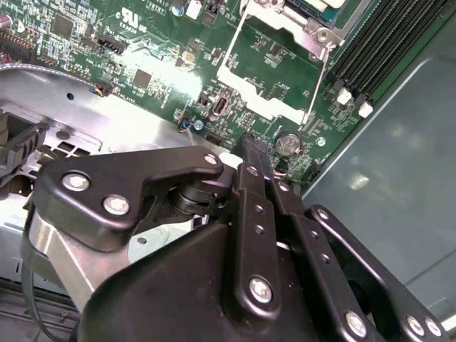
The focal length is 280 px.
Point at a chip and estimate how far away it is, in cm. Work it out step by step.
Pixel: (62, 25)
Edge pixels: (55, 23), (71, 30)
Size in the image = sqrt((71 - 55)^2 + (30 - 23)^2) = 17 px
Actual size: about 1.1 cm
Depth = focal length * actual size / size in the image = 280 * 1.1 / 17 = 18.1 cm
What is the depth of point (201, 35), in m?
0.189
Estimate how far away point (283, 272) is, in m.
0.085
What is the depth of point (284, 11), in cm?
17.5
